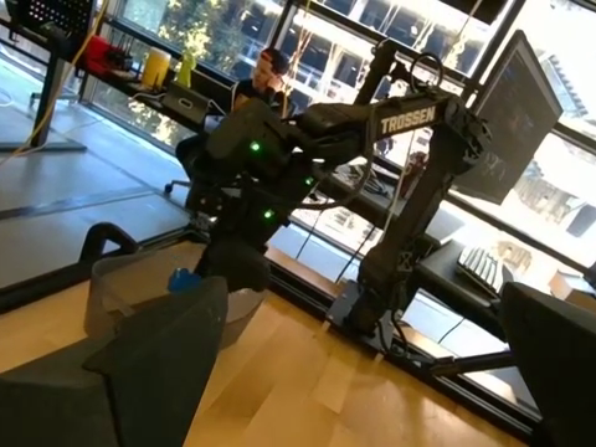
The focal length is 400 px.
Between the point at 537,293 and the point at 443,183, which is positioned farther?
the point at 443,183

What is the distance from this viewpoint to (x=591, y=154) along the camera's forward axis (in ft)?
10.05

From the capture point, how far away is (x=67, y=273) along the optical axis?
0.54 m

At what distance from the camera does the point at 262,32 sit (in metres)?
3.52

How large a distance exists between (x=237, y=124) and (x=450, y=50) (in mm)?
3303

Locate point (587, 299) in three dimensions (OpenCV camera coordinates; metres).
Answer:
(2.216, 0.584, 2.897)

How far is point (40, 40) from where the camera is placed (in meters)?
2.13

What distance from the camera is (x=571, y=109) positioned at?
120.13 inches

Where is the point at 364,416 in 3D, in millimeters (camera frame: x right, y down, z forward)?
(96, 279, 570)

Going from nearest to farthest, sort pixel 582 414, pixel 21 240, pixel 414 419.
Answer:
pixel 582 414
pixel 414 419
pixel 21 240

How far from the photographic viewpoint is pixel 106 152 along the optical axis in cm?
347.5

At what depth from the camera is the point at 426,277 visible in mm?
1087

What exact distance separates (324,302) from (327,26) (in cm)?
320.3

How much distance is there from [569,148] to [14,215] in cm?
384.8

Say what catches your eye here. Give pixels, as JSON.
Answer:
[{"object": "grey bin", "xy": [128, 279]}]

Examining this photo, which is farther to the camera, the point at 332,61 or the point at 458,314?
the point at 332,61

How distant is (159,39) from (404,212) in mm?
3822

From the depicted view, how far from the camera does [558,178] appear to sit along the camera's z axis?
317.7cm
